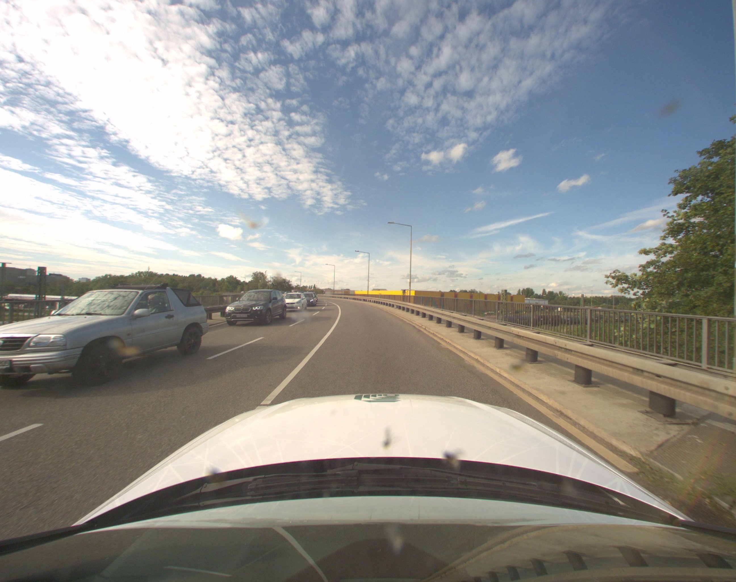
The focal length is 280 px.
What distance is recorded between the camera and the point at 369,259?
50.4 metres

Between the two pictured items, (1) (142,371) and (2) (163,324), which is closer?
(1) (142,371)

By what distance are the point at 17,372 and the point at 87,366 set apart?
97 cm

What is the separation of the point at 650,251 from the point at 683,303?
421cm

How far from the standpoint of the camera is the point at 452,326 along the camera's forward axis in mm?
10785

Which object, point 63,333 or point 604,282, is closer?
point 63,333

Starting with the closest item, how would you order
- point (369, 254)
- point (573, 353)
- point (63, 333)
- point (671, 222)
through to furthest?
point (573, 353), point (63, 333), point (671, 222), point (369, 254)

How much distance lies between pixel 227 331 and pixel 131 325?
21.1 feet

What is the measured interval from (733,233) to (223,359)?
10.1 metres

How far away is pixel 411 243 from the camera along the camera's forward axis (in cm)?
2988

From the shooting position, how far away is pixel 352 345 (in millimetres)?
7717

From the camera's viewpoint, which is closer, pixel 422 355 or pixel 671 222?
pixel 422 355

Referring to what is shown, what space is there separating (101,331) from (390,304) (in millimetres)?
21641

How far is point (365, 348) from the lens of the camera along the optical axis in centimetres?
740

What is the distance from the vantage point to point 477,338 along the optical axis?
8.14 m

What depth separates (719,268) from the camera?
244 inches

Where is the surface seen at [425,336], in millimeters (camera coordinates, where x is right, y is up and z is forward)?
(1743, -1542, 9111)

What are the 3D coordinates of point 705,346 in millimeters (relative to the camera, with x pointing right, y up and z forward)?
(6484, -1105, 5370)

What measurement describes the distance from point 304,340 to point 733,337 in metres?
9.13

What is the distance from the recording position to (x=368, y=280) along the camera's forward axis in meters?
50.5

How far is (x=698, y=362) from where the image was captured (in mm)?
4942

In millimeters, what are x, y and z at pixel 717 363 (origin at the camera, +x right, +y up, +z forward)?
(6435, -1368, 5150)

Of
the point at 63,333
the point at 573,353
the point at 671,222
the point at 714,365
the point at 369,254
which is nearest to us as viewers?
the point at 573,353
